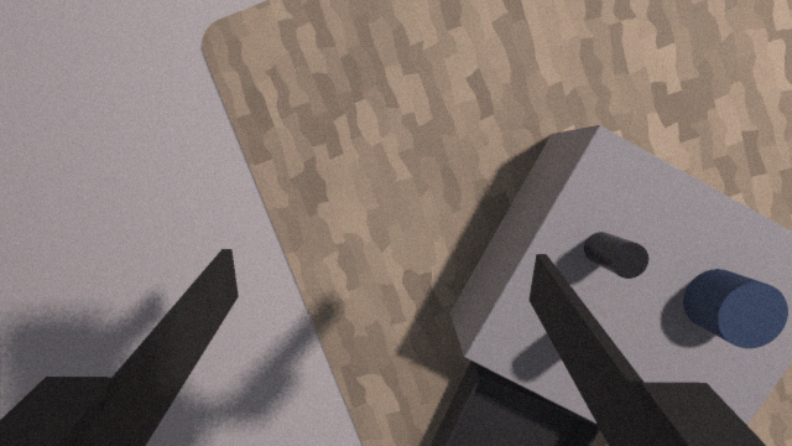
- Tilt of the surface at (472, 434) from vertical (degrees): 90
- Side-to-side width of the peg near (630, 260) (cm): 1.8
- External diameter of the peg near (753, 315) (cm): 3.4
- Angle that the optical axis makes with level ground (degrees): 82
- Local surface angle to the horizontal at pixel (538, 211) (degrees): 90
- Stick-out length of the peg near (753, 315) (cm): 2.6
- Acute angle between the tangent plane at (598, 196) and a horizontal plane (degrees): 0
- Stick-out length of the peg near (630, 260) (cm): 3.0
